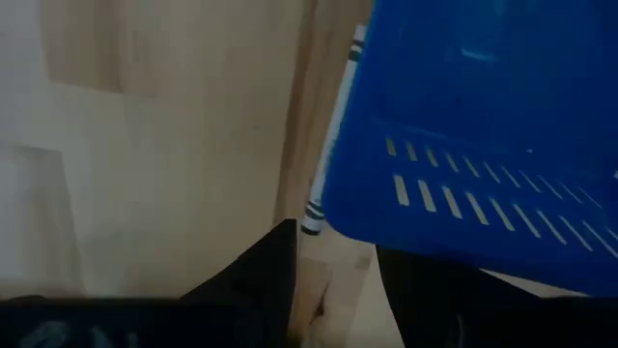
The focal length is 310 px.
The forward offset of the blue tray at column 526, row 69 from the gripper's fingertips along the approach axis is 1.2 cm.
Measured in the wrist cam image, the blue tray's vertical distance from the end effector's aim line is 5.4 cm up.
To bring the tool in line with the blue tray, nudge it right.
